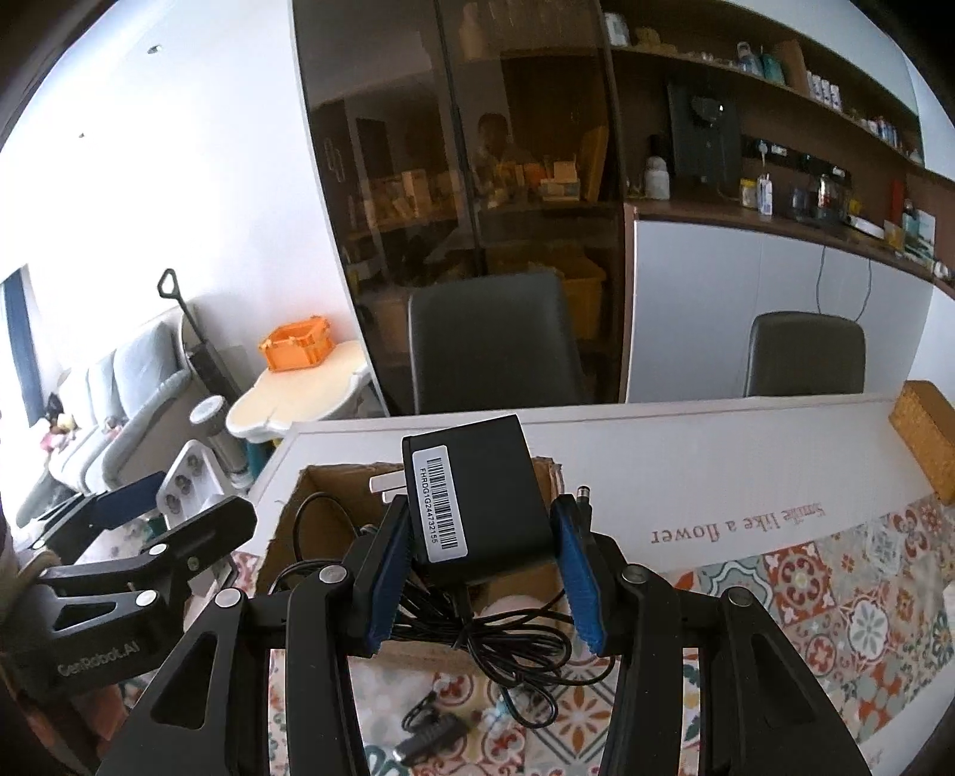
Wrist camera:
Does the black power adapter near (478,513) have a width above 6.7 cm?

No

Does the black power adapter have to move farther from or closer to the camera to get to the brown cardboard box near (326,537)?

Farther

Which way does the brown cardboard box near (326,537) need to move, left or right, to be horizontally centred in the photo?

Right

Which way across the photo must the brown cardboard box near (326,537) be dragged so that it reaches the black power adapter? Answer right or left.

Right

